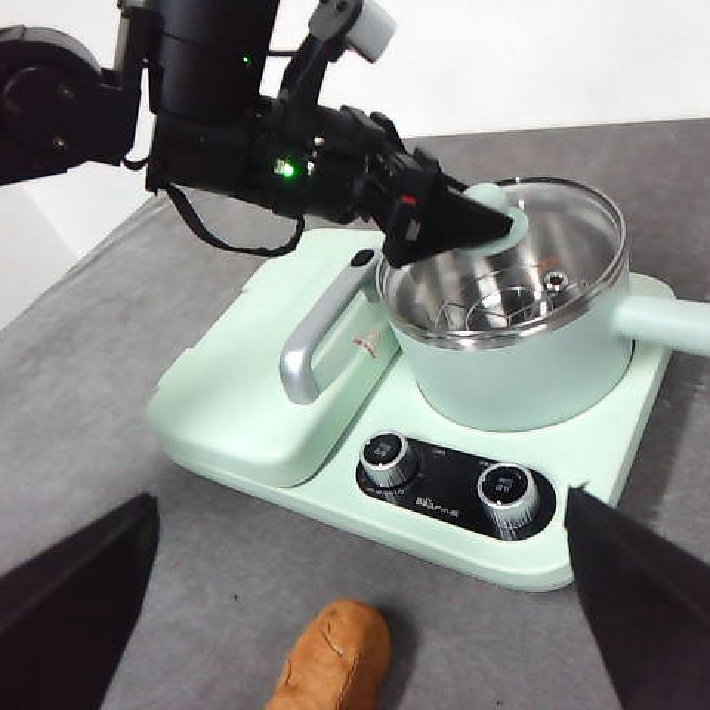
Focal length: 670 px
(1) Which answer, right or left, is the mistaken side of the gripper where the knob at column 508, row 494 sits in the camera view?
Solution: left
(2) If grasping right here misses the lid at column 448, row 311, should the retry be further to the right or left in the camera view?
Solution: right
